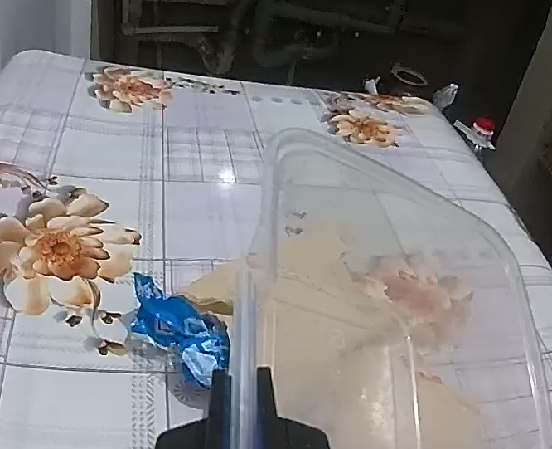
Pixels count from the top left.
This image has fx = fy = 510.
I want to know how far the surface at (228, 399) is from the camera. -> Around 9.9cm.
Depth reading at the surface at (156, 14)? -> Around 140.6cm.
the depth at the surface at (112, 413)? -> Around 26.2cm.
